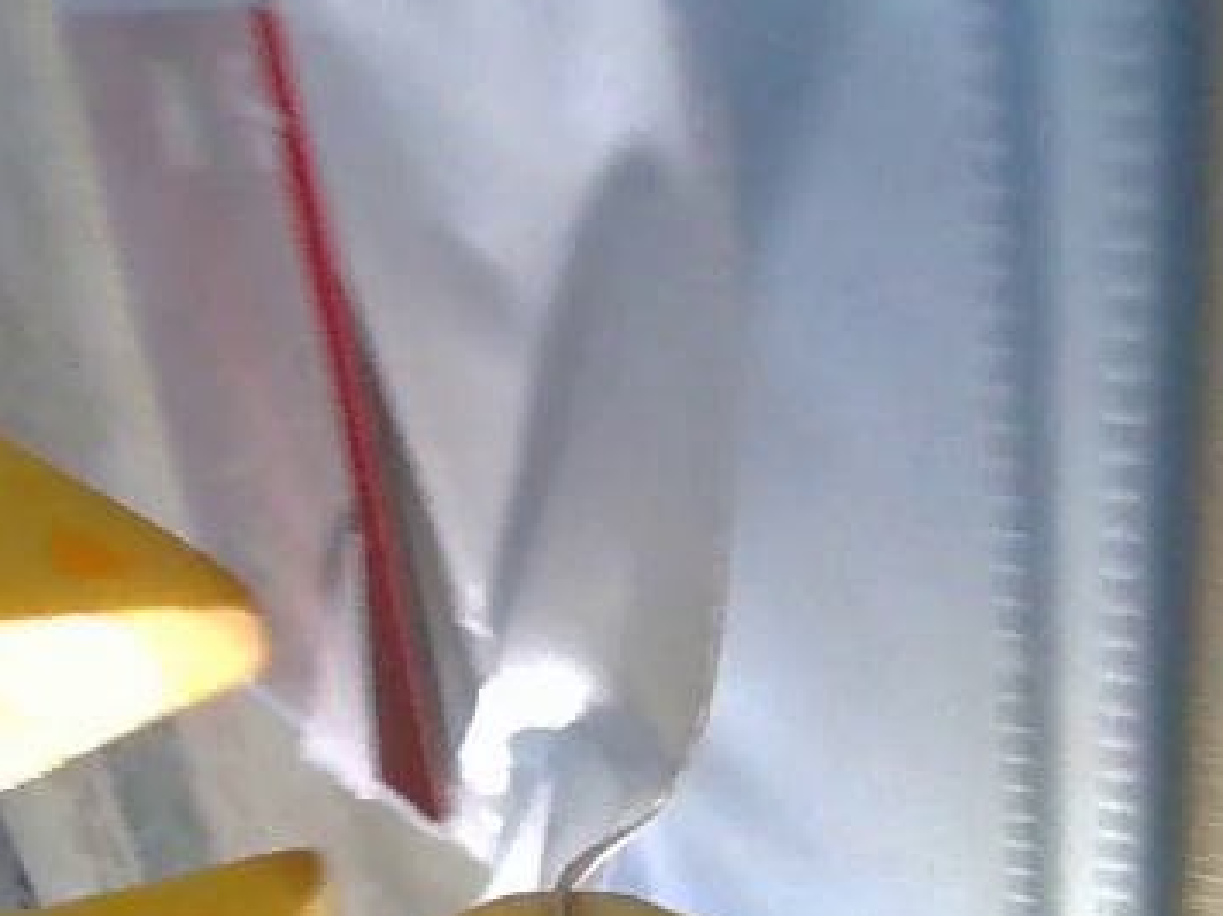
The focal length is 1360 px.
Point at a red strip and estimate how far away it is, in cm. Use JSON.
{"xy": [397, 680], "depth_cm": 14.8}
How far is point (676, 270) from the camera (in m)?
0.09
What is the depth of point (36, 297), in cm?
24.3
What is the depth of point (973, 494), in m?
0.08
